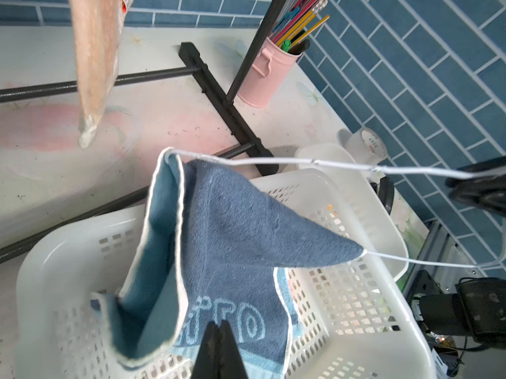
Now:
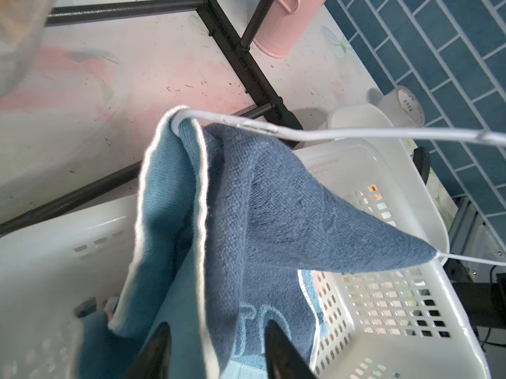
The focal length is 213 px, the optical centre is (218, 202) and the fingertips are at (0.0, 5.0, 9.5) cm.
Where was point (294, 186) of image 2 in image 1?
[246, 197]
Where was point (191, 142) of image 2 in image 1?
[175, 168]
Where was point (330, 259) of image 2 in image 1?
[281, 252]
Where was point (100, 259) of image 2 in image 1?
[114, 252]
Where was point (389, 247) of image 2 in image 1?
[323, 244]
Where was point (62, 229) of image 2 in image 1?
[92, 226]
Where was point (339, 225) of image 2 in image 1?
[283, 226]
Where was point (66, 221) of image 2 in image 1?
[94, 220]
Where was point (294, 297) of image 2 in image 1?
[270, 299]
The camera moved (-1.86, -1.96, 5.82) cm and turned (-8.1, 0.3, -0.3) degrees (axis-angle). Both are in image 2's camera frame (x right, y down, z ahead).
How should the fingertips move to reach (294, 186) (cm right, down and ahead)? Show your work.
In image 1: (246, 197)
Lens distortion: small
With the camera's turn undone = (246, 197) rotated by (8.1, -0.3, 0.3) degrees = (245, 167)
Disparity in x = 245 − 294 = -49 px
Pixels from centre = 245 − 218 = 27 px
Depth = (focal length × move right − pixels from centre × move ahead) / disparity = (213 × (-1.86) − 27 × 5.82) / (-49) = (-396.18 − 157.14) / (-49) = -553.32 / (-49) = 11.3 cm
Right of the camera = (x − centre x) × depth / focal length = (294 − 218) × 11.3 / 213 = 4.0 cm
Down from the camera = (y − centre y) × depth / focal length = (186 − 202) × 11.3 / 213 = -0.8 cm
From the fingertips = (right, down, depth) − fingertips = (4.0, -0.8, 11.3) − (0.0, 5.0, 9.5) = (4.0, -5.8, 1.8) cm
Would the fingertips close on that exact spot? no
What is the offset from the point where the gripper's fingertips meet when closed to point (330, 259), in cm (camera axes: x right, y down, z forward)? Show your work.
In image 1: (281, 252)
Lens distortion: small
With the camera's turn undone = (281, 252) rotated by (8.1, -0.3, 0.3) degrees = (278, 221)
Disparity in x = 278 − 330 = -52 px
Pixels from centre = 278 − 218 = 60 px
Depth = (focal length × move right − pixels from centre × move ahead) / disparity = (213 × (-1.86) − 60 × 5.82) / (-52) = (-396.18 − 349.2) / (-52) = -745.38 / (-52) = 14.3 cm
Right of the camera ≈ 7.6 cm
Down from the camera ≈ 3.6 cm
From the fingertips = (right, down, depth) − fingertips = (7.6, 3.6, 14.3) − (0.0, 5.0, 9.5) = (7.6, -1.4, 4.8) cm
Would the fingertips close on that exact spot? no
